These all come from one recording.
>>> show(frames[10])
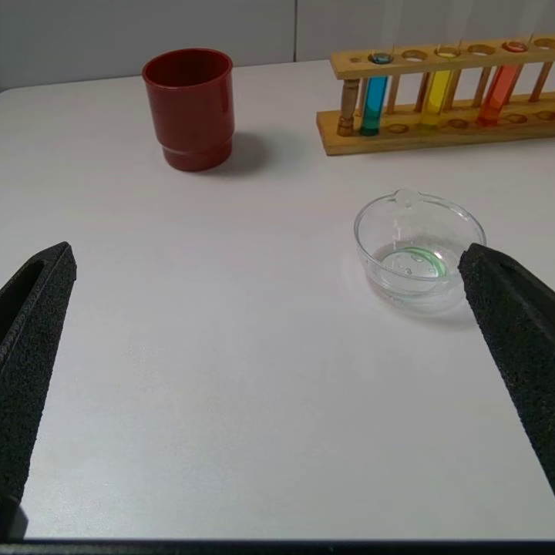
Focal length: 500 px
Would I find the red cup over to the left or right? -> left
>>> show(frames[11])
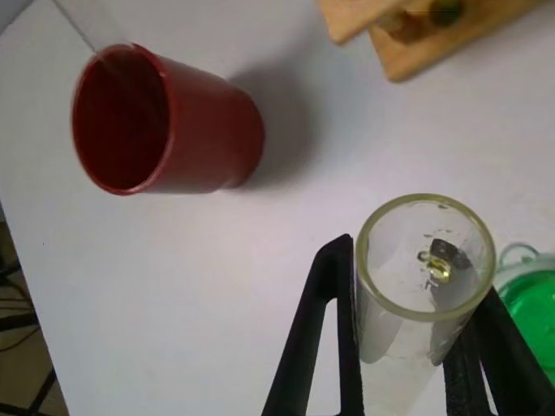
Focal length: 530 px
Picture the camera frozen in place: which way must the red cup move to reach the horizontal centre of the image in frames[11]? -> right
